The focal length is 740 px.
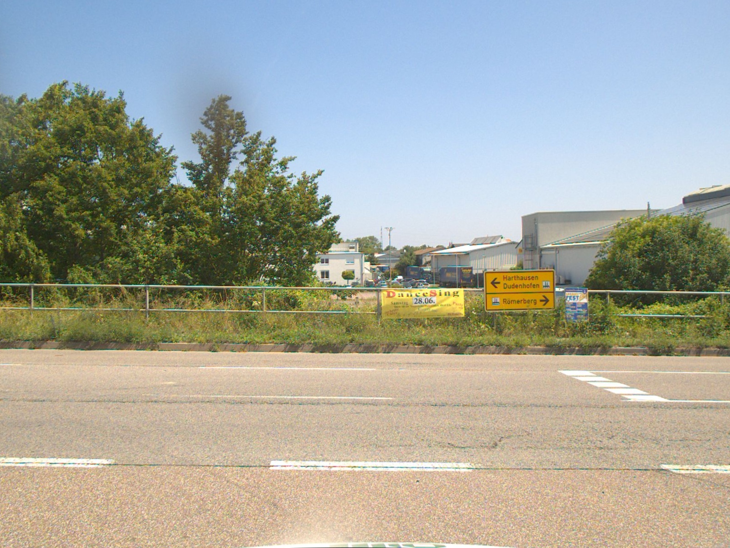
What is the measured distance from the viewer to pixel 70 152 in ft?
70.2

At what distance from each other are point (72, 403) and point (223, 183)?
14.5 meters

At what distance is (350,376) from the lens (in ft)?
37.3

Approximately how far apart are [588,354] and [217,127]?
40.2ft

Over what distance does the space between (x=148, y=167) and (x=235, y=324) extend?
6426 millimetres

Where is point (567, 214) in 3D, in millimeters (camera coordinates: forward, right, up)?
(70575, 19257, 5359)

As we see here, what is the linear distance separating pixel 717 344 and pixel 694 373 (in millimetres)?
4755

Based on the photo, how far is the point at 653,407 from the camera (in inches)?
345

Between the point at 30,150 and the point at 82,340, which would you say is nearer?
the point at 82,340

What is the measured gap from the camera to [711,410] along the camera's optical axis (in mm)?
8604

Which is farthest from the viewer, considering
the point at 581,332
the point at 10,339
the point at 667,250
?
the point at 667,250

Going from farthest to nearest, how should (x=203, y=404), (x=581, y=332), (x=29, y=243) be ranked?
1. (x=29, y=243)
2. (x=581, y=332)
3. (x=203, y=404)

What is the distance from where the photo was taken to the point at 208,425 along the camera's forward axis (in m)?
7.33

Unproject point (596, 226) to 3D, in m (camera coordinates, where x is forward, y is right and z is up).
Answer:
(70.69, 22.03, 4.27)

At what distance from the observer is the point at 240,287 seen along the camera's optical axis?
19050 mm

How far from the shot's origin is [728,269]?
1165 inches

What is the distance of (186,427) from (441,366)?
21.7 ft

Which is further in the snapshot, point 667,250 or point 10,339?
point 667,250

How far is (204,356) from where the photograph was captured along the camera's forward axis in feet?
47.1

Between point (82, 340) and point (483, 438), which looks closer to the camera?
point (483, 438)

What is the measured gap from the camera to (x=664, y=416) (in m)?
8.17

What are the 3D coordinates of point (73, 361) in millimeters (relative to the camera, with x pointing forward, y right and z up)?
(12937, -5165, -1483)

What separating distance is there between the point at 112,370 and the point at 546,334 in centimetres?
945
